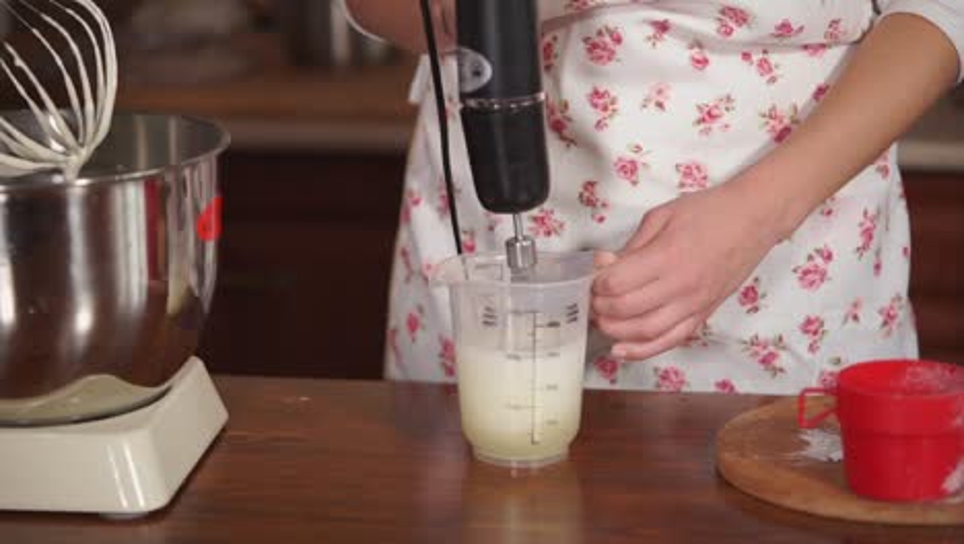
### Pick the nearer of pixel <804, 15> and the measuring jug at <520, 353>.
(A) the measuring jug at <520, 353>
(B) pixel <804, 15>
(A)

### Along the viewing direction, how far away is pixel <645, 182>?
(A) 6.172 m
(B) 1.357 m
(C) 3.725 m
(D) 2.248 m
(D)

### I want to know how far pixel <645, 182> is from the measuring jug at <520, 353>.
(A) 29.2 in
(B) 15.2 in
(B)

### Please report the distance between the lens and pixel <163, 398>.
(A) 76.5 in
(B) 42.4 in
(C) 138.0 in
(A)

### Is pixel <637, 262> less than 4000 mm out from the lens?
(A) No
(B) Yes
(B)

